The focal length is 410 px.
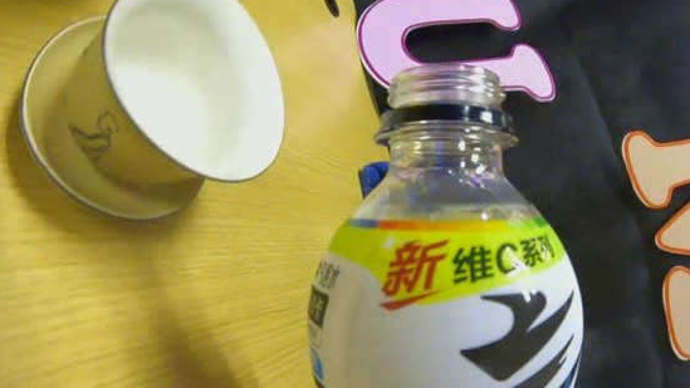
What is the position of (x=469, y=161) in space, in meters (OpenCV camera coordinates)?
(0.026, -0.009, 0.084)

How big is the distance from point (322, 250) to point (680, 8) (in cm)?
81.8

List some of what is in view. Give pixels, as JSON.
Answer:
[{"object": "teacup", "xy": [174, 101]}, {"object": "uncapped water bottle", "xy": [450, 358]}]

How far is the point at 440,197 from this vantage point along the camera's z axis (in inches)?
3.01

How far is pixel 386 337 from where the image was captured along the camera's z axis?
0.205 feet

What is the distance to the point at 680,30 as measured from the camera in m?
0.500

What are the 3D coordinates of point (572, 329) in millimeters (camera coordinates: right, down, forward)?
(43, 29, 63)

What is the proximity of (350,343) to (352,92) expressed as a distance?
58.9 centimetres

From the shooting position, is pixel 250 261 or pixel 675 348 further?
pixel 675 348

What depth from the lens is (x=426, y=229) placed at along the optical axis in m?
0.070

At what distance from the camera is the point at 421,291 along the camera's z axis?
63 mm

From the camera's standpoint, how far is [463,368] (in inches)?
2.29

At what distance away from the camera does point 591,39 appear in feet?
1.868

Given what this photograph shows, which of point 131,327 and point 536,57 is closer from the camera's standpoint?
point 131,327

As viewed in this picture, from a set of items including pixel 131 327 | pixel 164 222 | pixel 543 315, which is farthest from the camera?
pixel 164 222

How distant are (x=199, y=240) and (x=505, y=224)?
0.608ft

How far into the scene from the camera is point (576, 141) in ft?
1.791

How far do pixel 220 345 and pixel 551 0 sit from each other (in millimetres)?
792
